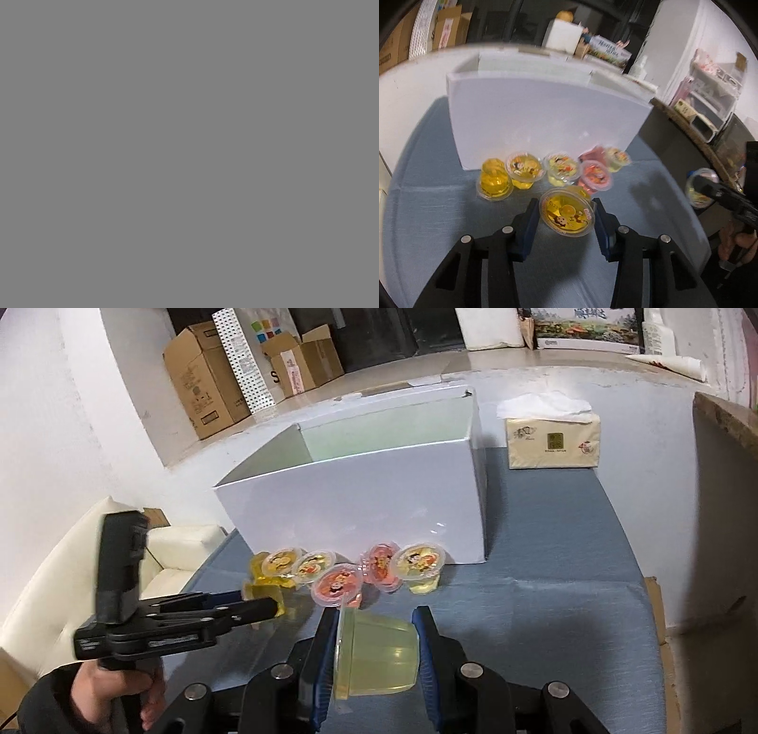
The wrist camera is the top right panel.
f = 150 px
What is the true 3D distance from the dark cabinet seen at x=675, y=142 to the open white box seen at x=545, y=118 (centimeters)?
Roughly 89.9 cm.
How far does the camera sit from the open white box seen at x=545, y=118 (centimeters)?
It's 14.7 cm away.
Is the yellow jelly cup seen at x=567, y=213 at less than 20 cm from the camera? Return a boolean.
True
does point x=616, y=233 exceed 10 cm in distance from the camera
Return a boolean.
False
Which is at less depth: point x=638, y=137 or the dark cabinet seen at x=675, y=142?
Should be point x=638, y=137.
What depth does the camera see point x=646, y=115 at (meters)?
0.210 m, roughly.
